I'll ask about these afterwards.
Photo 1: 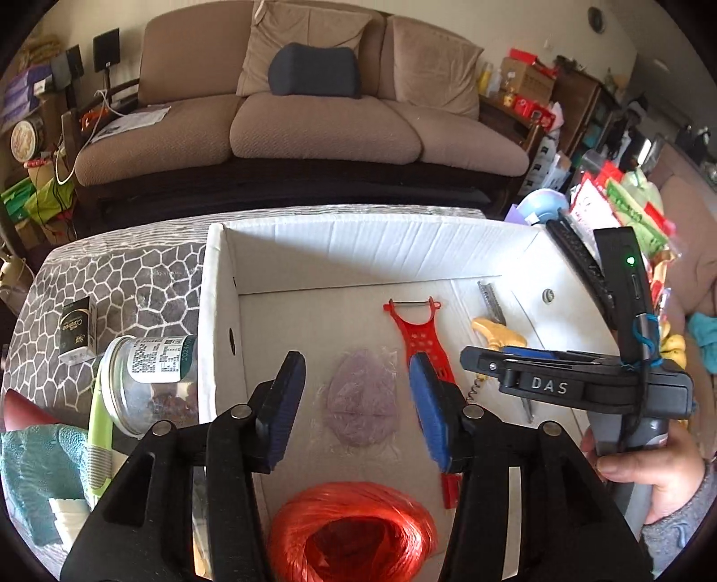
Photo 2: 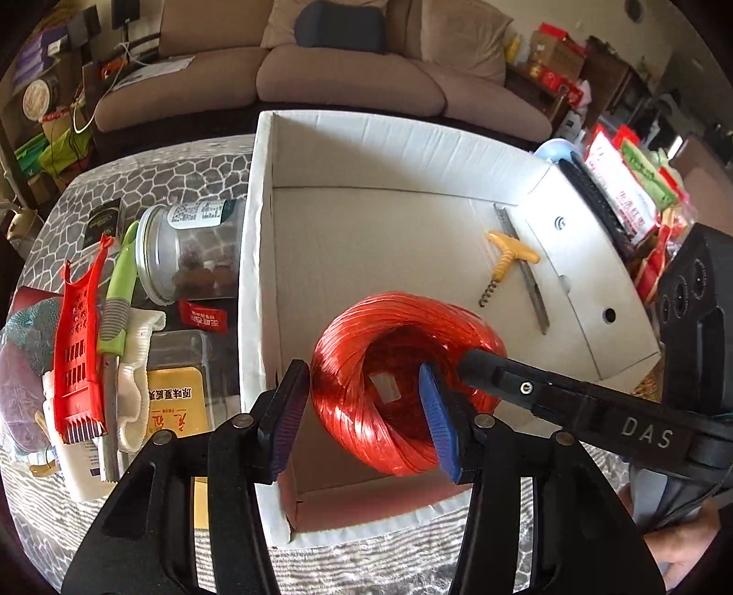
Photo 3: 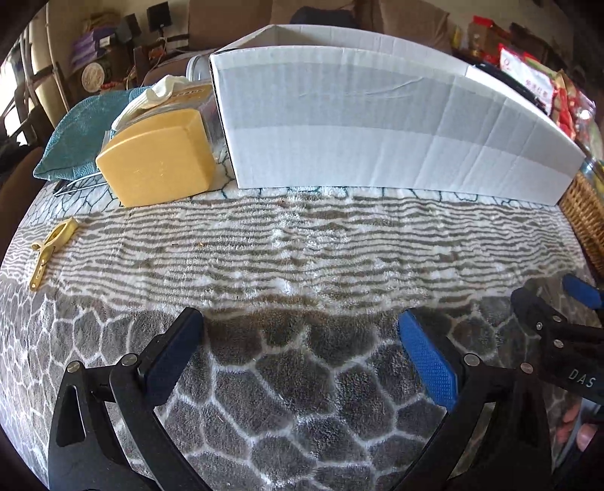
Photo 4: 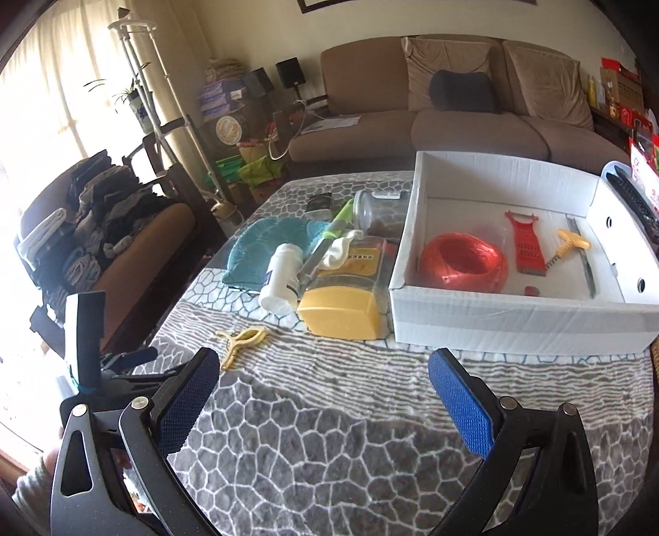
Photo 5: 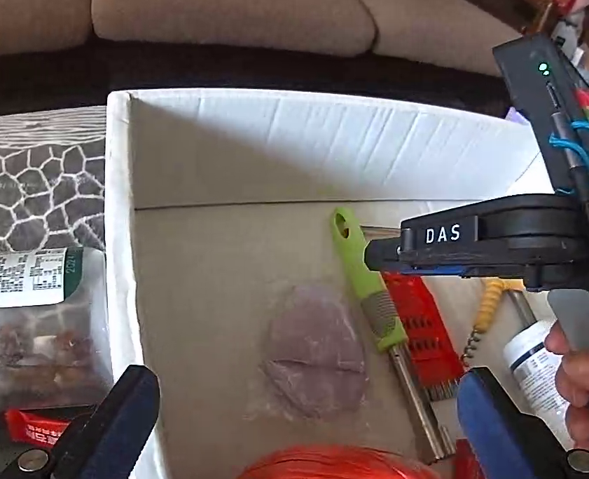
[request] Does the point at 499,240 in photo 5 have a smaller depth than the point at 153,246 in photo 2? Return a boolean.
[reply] True
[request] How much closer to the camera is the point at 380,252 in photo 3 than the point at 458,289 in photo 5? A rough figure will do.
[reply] 8 in.
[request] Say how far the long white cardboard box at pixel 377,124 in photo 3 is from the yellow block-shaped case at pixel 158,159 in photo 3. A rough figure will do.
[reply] 5 in.
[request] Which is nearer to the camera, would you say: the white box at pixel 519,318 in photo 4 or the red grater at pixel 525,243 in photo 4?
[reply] The white box.
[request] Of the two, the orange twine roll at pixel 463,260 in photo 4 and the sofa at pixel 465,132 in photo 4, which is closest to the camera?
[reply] The orange twine roll.
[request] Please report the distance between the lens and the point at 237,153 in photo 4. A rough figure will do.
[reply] 63 in.
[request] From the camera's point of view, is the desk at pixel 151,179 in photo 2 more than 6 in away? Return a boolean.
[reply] True
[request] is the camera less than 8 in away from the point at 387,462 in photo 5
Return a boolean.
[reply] True
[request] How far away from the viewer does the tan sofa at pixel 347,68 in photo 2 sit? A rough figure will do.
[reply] 27 in.
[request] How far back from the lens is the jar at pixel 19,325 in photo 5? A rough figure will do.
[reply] 6 in.
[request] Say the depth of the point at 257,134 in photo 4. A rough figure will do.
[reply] 62 in.
